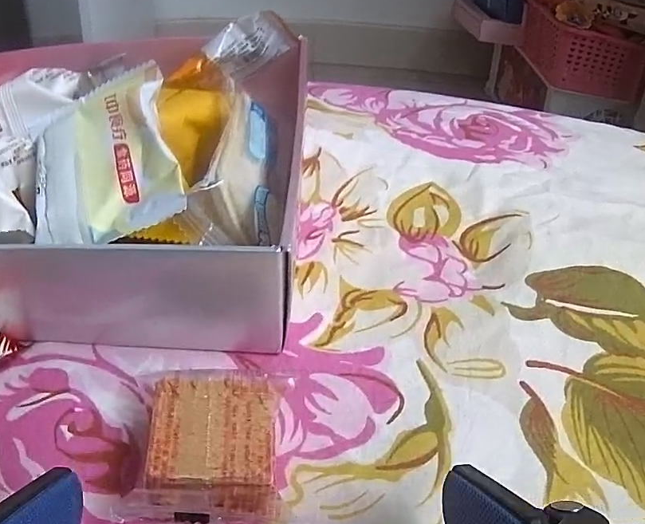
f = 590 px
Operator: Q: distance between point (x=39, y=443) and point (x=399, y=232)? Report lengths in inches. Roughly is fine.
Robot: I get 7 inches.
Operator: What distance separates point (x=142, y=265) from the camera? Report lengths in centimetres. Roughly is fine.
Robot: About 18 centimetres.
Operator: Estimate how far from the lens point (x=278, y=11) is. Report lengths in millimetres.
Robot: I'd estimate 1166 millimetres.
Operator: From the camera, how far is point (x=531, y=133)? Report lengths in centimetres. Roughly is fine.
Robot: Depth: 36 centimetres.
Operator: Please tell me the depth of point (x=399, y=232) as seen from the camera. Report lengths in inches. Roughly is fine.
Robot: Maybe 11 inches.
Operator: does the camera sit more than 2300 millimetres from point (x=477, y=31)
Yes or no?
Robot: no
